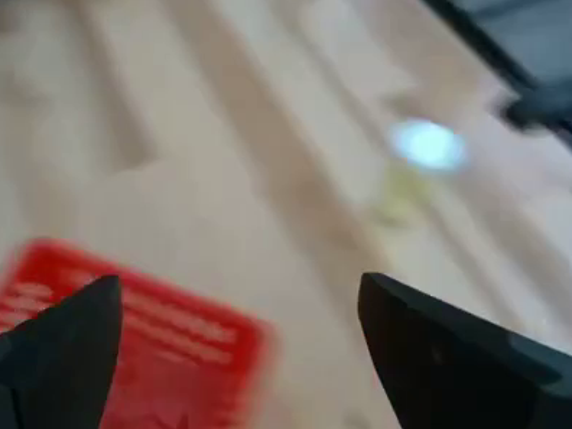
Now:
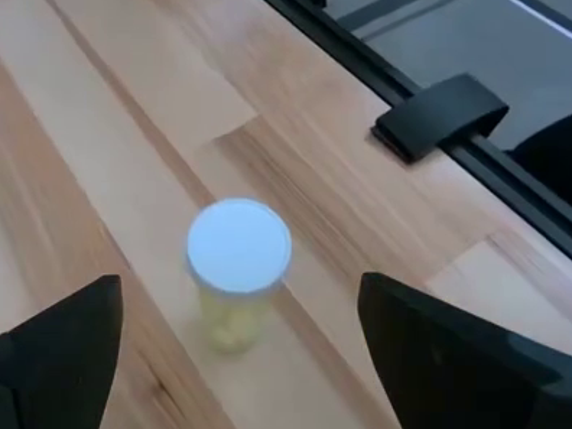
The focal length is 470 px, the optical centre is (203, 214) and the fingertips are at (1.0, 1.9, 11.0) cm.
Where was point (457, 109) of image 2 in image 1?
[564, 99]
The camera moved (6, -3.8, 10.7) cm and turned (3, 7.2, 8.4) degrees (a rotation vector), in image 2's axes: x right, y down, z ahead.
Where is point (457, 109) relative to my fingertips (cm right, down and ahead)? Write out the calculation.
Same point in image 1: (564, 99)
Lens distortion: small, but the point shifts too little to triangulate reliably
Estimated depth ~ 20.5 cm
Right of the camera ~ 11.2 cm
Down from the camera ~ -4.7 cm
Offset = (right, down, depth) - fingertips = (11.2, -4.7, 20.5) - (1.0, 1.9, 11.0) = (10.2, -6.6, 9.5) cm
Between the fingers? no
